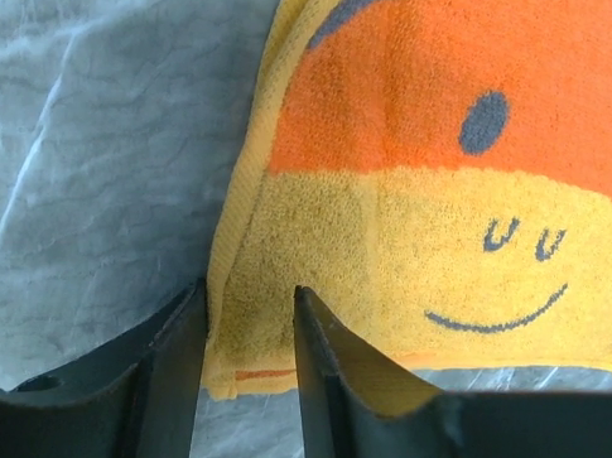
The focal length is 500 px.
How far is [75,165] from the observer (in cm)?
12.0

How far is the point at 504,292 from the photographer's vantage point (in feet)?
0.669

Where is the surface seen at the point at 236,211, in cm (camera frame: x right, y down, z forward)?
(-2.0, -0.5, 14.0)

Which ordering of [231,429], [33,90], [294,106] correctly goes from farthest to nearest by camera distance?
[231,429] > [294,106] > [33,90]

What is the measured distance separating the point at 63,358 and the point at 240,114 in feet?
0.287

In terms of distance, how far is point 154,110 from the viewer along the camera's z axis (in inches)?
4.86

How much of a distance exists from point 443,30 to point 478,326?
4.64 inches

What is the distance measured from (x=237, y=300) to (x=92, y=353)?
0.214ft

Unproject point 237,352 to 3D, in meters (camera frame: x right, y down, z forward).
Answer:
(-0.022, 0.040, 0.157)

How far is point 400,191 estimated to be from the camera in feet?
0.529

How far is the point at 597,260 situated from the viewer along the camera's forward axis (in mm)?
223

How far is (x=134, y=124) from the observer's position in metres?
0.123

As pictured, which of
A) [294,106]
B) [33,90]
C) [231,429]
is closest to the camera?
[33,90]

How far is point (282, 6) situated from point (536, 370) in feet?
0.707

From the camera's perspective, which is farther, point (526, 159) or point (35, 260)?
point (526, 159)

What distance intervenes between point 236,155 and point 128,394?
8.2 centimetres

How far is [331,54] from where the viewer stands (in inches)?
5.27

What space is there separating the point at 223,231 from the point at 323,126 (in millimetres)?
41

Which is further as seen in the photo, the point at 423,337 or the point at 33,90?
the point at 423,337

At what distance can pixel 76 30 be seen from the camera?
109 millimetres

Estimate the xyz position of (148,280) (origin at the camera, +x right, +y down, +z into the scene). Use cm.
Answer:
(-4.6, 1.5, 14.1)

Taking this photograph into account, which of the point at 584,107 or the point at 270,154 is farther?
the point at 584,107

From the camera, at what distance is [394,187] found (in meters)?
0.160
